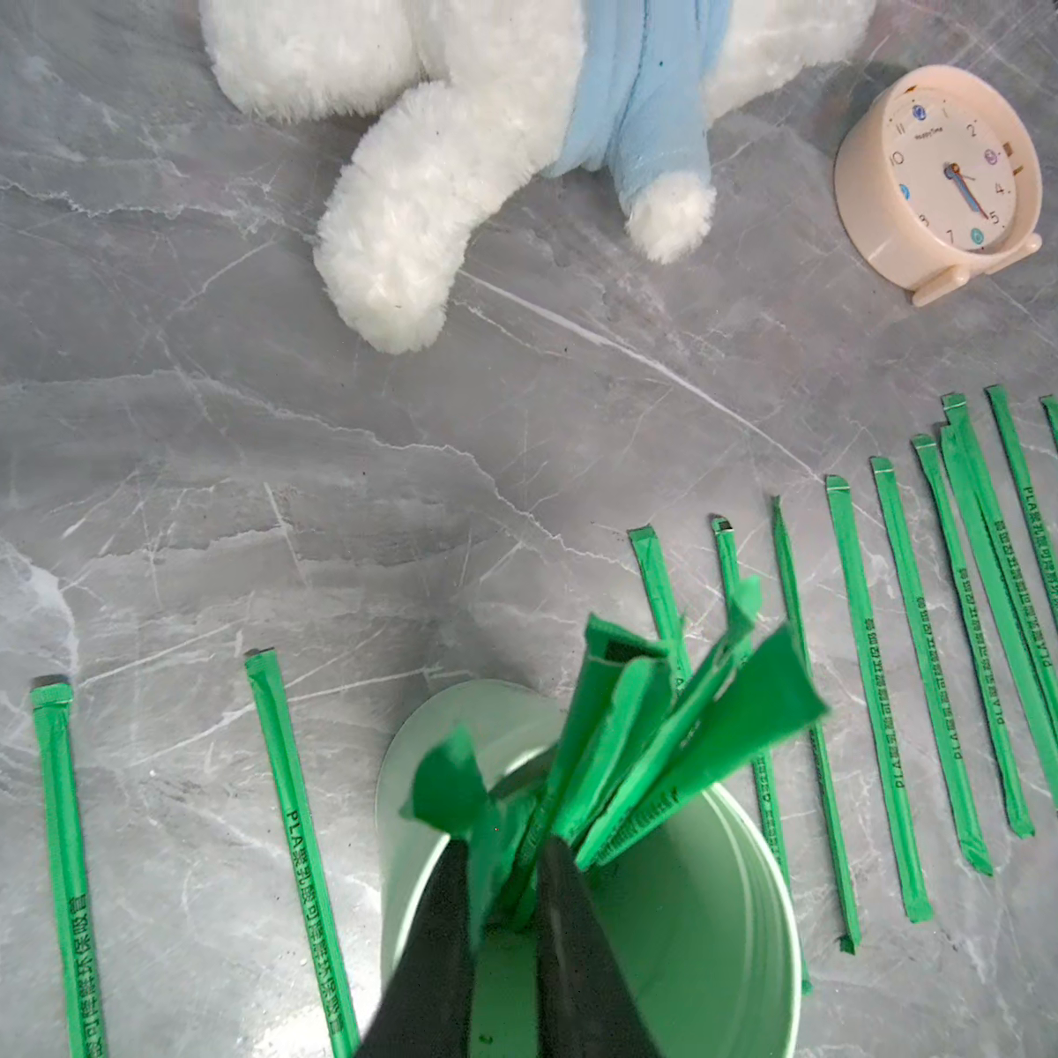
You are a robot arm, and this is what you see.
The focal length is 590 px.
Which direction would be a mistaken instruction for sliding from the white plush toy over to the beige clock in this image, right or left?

left

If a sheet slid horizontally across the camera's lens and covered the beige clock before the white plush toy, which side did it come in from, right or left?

right

